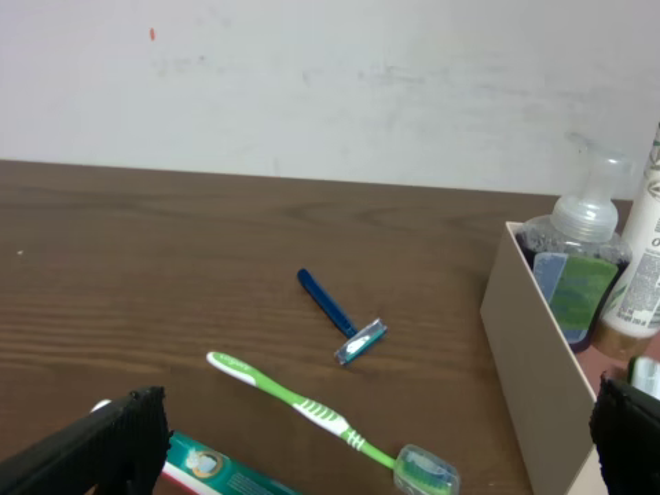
Input: Would pushing the blue ribbed handle toward the gripper mean moving it rightward in the camera's view?
Output: Yes.
Input: To tow the bottle at pixel (578, 255) toward the nearer side edge of the picture, do you pull it left?
Output: No.
Input: If a finger tracing straight across the picture must touch the blue ribbed handle before the bottle at pixel (578, 255), does it start from the left or right?
Output: Left.
